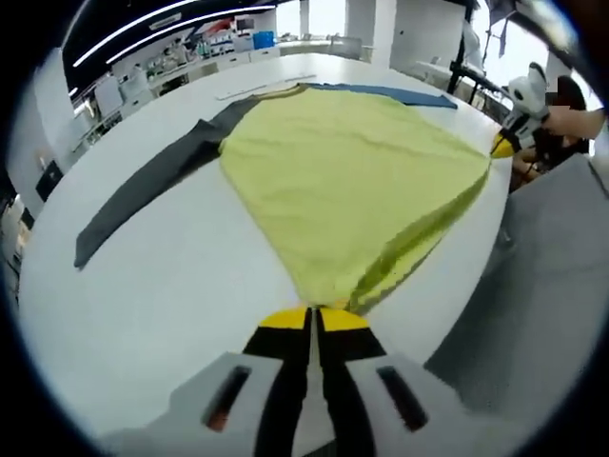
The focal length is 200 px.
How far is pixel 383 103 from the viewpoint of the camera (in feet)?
1.111

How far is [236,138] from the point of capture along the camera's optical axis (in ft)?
0.829

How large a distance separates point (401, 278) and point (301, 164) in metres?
0.156

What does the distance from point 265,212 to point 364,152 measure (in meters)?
0.142

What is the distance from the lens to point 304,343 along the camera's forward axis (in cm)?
8.2

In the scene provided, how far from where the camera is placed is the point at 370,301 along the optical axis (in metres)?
0.130

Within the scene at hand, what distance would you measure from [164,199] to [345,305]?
0.232 meters

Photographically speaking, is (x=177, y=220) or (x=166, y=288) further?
(x=177, y=220)

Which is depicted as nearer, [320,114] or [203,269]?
[203,269]

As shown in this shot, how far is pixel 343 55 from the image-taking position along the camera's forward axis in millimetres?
2108

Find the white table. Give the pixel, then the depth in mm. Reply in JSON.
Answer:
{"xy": [182, 286], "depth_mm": 137}

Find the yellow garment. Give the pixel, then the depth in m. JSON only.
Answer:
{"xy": [353, 182], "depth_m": 0.200}

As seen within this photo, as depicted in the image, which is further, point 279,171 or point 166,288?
point 279,171

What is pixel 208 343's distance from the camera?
113mm

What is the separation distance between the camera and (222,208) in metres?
0.185

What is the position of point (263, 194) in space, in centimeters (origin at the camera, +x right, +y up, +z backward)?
(-4.8, 2.8, -19.2)

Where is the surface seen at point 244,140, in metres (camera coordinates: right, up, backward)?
(-0.094, 0.113, -0.249)

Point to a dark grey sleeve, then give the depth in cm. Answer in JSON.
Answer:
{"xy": [152, 186], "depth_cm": 21.2}

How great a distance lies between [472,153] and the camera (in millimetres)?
253

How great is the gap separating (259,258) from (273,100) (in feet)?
1.114
